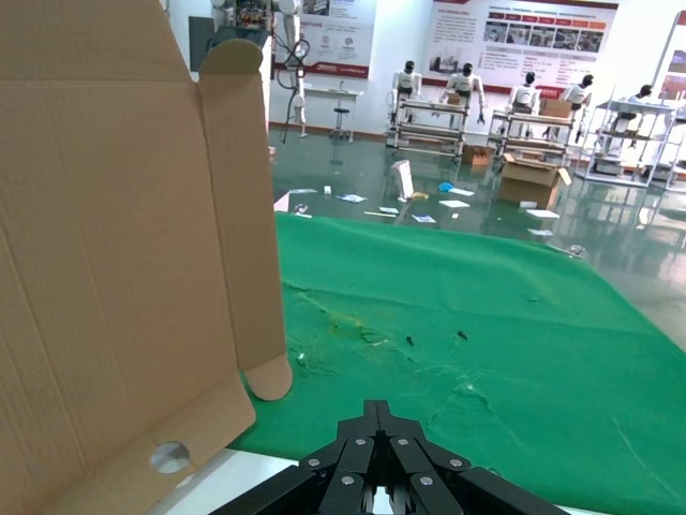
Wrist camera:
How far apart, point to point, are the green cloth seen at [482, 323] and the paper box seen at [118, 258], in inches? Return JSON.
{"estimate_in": 16.6}
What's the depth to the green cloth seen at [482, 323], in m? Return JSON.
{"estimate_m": 0.526}
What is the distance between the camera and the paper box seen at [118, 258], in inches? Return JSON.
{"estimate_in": 9.8}
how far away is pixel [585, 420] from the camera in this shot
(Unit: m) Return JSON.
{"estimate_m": 0.381}
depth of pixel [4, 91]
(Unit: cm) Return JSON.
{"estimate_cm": 19.2}
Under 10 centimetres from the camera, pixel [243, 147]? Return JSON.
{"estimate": false}
